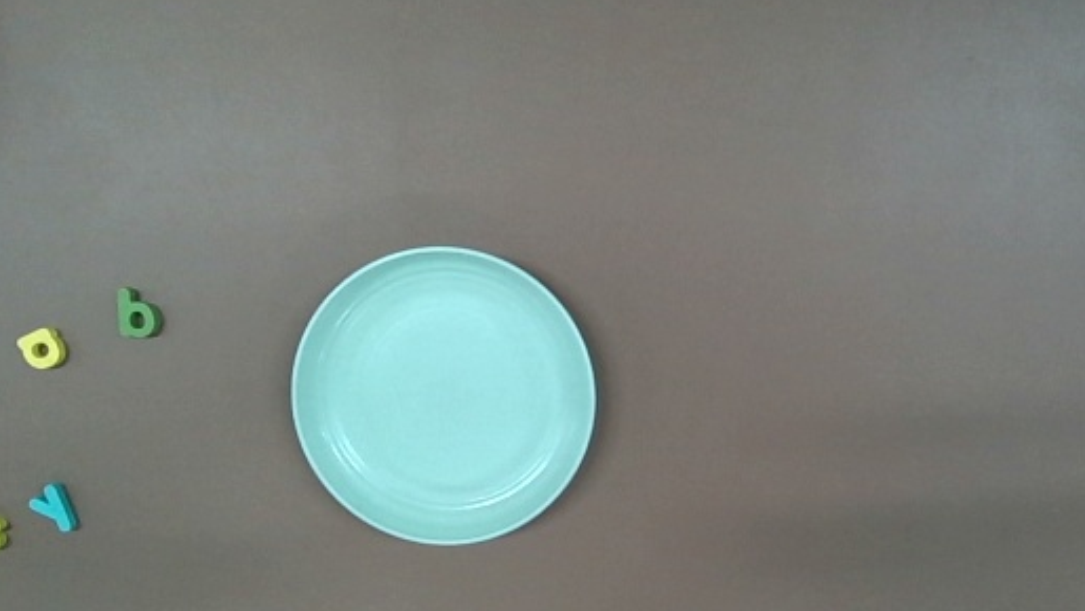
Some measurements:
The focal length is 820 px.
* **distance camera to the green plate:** 554 mm
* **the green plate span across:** 200 mm
